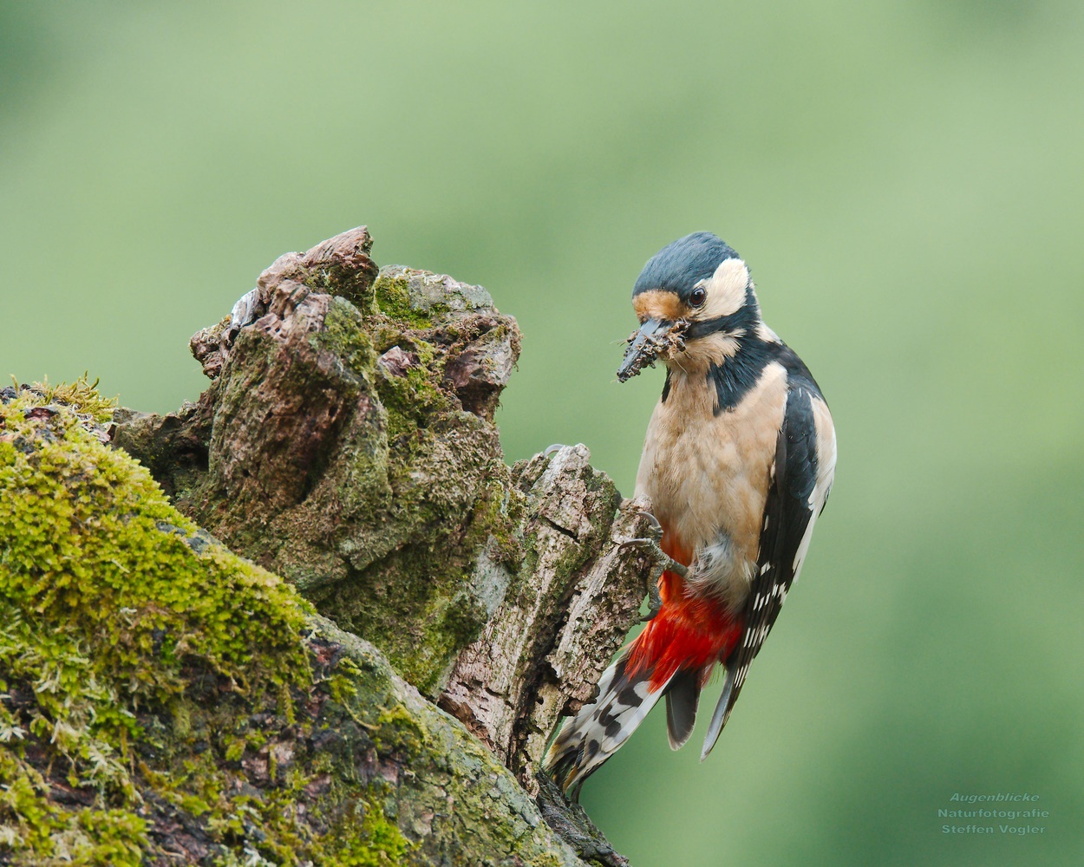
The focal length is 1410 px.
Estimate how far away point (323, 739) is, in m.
0.308
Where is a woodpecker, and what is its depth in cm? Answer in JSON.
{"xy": [709, 497], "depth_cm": 47.5}
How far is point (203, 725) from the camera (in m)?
0.303
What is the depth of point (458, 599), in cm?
35.6
